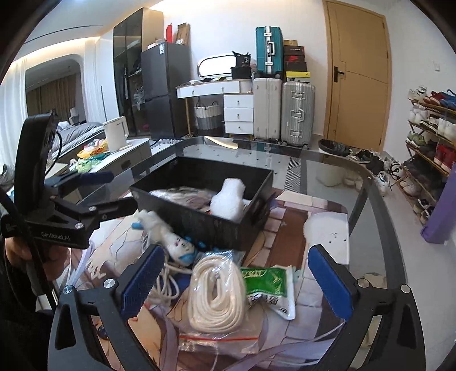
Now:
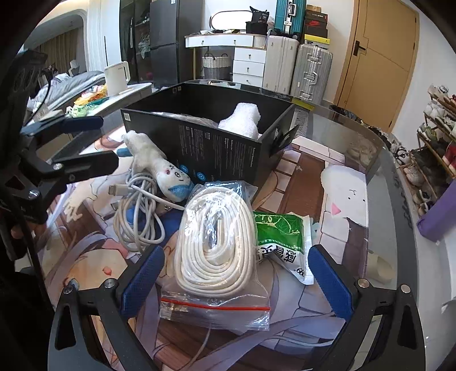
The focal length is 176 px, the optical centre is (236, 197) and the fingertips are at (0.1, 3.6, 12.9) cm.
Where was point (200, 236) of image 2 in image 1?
[205, 291]
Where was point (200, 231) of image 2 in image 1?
[204, 288]
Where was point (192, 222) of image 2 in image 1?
[198, 281]
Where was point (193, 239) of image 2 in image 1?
[199, 293]
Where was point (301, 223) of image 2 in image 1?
[284, 273]
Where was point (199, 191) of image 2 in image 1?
[202, 259]
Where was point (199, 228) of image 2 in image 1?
[203, 286]
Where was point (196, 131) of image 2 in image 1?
[193, 213]
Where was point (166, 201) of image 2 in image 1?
[178, 267]
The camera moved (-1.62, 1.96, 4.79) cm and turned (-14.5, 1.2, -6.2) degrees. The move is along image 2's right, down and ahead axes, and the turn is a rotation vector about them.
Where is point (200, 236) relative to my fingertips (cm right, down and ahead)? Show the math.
Same point in image 1: (205, 291)
Lens distortion: too large to triangulate
Estimated depth ≈ 11.8 cm
Right of the camera = (x - centre x) * depth / focal length = (200 - 236) * 11.8 / 176 = -2.4 cm
Down from the camera = (y - centre y) * depth / focal length = (236 - 197) * 11.8 / 176 = 2.6 cm
Offset = (right, down, depth) - fingertips = (-2.4, 2.6, 11.8) - (0.1, 3.6, 12.9) = (-2.5, -1.0, -1.1) cm
Is that point where the fingertips would close? maybe
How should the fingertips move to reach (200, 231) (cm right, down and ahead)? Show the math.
Same point in image 1: (204, 288)
Lens distortion: too large to triangulate
Estimated depth ≈ 12.1 cm
Right of the camera = (x - centre x) * depth / focal length = (200 - 236) * 12.1 / 176 = -2.5 cm
Down from the camera = (y - centre y) * depth / focal length = (231 - 197) * 12.1 / 176 = 2.3 cm
Offset = (right, down, depth) - fingertips = (-2.5, 2.3, 12.1) - (0.1, 3.6, 12.9) = (-2.6, -1.3, -0.8) cm
Is that point where the fingertips would close? maybe
